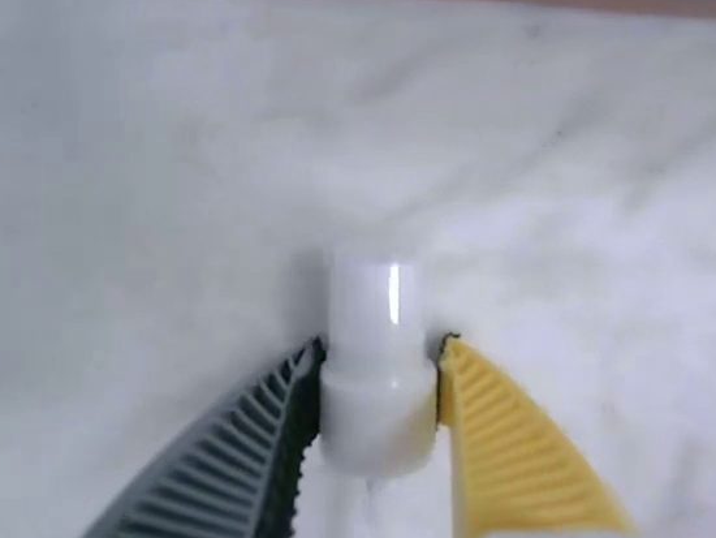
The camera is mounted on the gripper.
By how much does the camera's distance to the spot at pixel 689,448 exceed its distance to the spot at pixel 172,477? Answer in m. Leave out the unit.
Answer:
0.048
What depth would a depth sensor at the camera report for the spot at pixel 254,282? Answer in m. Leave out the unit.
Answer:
0.126
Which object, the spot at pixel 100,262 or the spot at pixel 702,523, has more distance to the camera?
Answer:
spot at pixel 702,523
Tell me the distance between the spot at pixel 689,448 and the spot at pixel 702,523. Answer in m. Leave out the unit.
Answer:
0.022
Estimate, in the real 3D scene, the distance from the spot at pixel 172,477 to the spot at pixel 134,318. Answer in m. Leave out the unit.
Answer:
0.046
